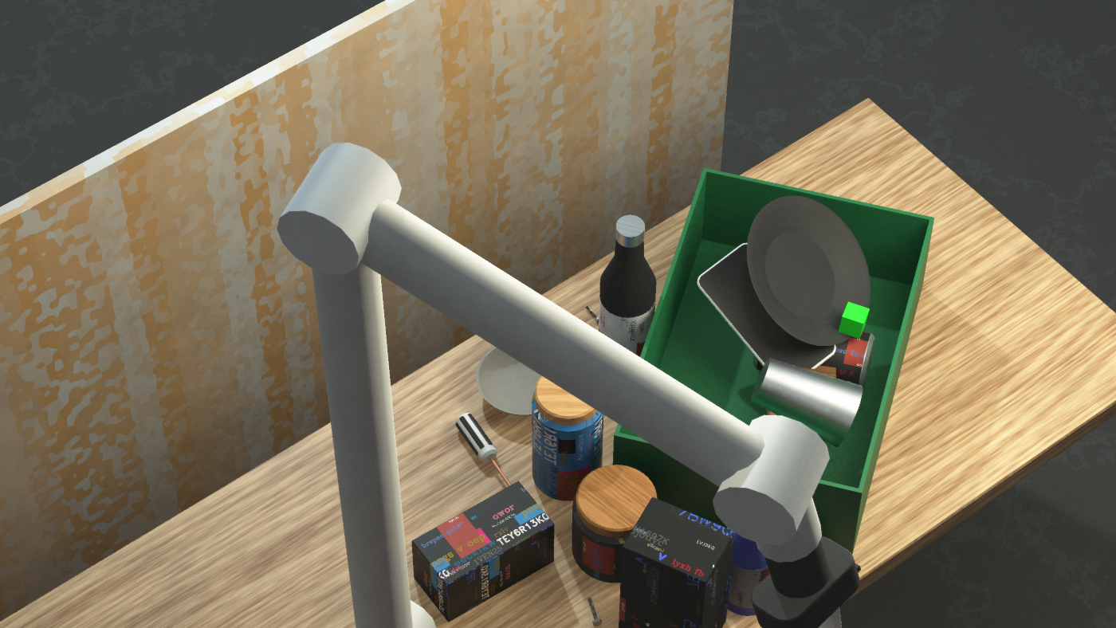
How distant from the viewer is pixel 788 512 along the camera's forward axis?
2.150 m

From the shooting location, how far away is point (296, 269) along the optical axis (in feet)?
10.610

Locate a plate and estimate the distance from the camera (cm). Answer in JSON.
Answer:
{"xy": [806, 268], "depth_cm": 298.8}

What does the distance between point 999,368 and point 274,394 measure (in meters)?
0.896

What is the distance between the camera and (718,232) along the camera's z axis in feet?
10.287

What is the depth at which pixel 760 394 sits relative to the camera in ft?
9.461

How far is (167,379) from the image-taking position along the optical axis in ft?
10.531

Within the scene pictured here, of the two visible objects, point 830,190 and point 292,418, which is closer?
point 830,190

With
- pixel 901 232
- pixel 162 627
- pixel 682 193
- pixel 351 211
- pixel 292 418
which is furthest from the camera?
pixel 682 193

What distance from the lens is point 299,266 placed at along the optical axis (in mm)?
3233

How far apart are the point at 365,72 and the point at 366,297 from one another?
0.905 metres

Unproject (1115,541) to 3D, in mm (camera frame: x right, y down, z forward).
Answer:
(757, 309, 3756)

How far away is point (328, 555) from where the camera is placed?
2888 millimetres

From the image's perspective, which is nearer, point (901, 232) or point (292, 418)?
point (901, 232)

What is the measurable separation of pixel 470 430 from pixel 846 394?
404 millimetres

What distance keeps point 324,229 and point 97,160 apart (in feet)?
2.772

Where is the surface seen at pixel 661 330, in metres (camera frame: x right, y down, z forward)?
(0.111, 0.018, 2.984)

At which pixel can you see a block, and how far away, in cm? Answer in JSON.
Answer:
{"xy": [854, 319], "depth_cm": 295.1}

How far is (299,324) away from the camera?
130.36 inches
